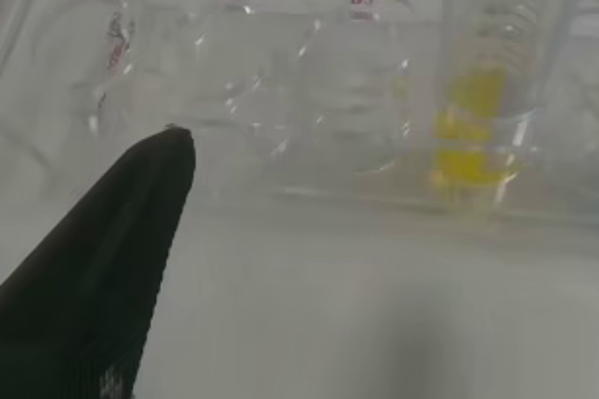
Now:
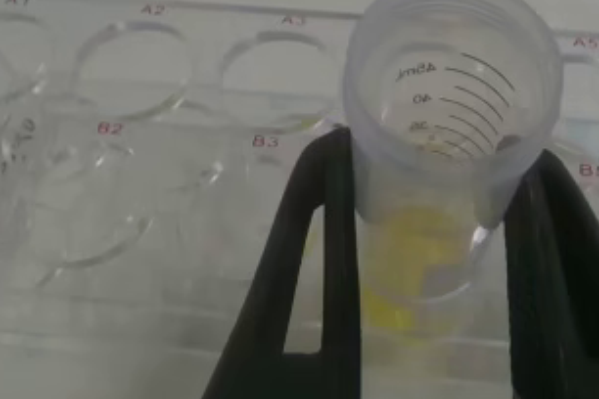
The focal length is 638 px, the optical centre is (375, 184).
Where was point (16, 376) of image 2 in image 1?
hidden
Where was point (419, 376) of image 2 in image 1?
[481, 224]
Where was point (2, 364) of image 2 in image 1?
hidden
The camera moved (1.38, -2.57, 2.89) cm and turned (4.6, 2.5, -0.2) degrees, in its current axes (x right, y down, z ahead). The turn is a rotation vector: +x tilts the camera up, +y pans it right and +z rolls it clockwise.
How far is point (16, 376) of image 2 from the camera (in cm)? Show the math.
In image 1: hidden, so can't triangulate
Depth ≈ 19.1 cm
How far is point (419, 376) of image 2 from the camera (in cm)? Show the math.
In image 1: (481, 224)
Lens distortion: small
With the camera's turn undone = (481, 224) rotated by (-4.6, -2.5, 0.2) degrees = (453, 276)
Parallax in y = 276 - 376 = -100 px
Pixels from centre = 276 - 184 = 92 px
Depth = (focal length × move down - pixels from centre × move ahead) / parallax = (638 × (-2.57) - 92 × 2.89) / (-100) = (-1639.66 - 265.88) / (-100) = -1905.54 / (-100) = 19.1 cm
